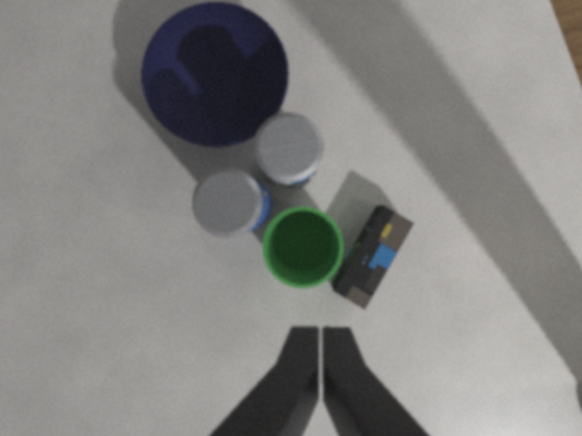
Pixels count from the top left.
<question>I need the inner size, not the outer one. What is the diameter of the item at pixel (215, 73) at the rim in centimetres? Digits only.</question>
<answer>13.5</answer>
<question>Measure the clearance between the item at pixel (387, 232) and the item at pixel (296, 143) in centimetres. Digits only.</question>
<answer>7.2</answer>
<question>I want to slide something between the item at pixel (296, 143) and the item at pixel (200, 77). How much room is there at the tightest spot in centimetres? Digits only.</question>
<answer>1.1</answer>
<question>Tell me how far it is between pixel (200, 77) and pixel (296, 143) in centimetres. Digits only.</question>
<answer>19.1</answer>
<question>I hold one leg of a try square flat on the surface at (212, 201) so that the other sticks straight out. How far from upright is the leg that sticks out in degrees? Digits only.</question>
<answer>0</answer>
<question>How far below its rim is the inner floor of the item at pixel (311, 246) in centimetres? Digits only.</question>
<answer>7.4</answer>
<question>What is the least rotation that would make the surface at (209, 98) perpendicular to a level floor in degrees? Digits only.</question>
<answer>90</answer>
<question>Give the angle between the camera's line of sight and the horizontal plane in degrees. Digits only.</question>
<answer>88</answer>
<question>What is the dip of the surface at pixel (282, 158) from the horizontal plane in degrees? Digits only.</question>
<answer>0</answer>
